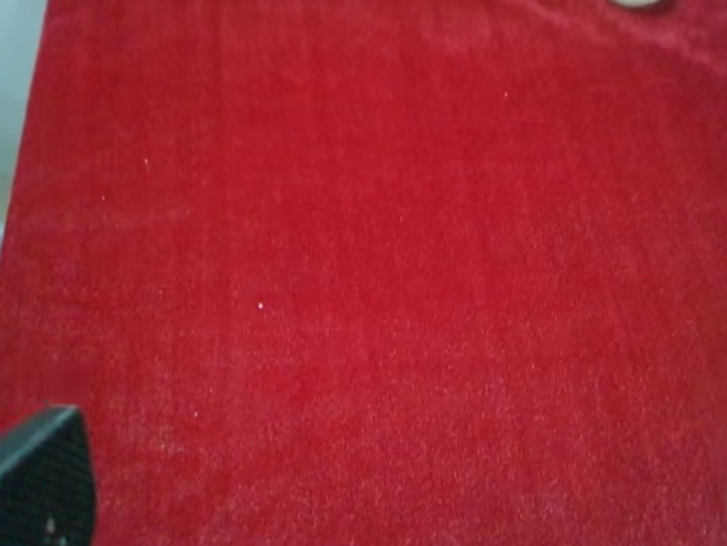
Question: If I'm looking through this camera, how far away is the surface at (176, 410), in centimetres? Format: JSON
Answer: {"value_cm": 39.4}

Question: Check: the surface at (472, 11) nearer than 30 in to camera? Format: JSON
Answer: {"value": true}

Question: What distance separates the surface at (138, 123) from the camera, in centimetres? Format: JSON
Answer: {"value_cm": 47.7}

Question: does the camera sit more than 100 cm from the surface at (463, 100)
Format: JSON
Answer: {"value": false}

